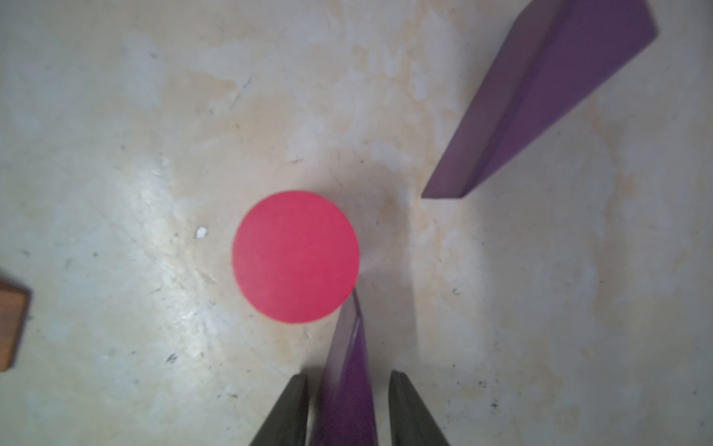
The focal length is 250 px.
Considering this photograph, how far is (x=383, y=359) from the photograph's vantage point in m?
0.10

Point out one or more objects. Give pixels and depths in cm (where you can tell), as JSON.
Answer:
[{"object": "counter", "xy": [115, 193], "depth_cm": 8.5}, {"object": "pink cylinder", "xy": [295, 257], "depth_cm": 5.8}, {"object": "purple wedge", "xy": [345, 339]}]

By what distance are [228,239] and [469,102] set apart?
0.320 feet

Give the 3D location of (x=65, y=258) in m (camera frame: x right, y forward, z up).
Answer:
(-0.100, 0.086, -0.007)

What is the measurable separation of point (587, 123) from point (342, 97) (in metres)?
0.09

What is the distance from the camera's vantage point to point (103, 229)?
0.09 meters

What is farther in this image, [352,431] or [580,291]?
[580,291]

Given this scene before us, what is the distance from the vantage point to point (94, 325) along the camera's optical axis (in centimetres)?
9.0

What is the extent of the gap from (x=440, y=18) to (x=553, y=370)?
137 millimetres

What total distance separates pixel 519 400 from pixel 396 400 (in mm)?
66

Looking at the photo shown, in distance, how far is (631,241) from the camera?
0.334 ft

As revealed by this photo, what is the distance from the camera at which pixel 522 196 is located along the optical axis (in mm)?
96

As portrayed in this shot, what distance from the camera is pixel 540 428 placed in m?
0.11

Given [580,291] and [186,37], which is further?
[580,291]

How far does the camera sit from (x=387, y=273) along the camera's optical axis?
0.10 metres

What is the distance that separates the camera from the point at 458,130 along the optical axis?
87mm

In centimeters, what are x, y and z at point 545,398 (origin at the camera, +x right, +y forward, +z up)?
(8.5, 10.9, -6.6)
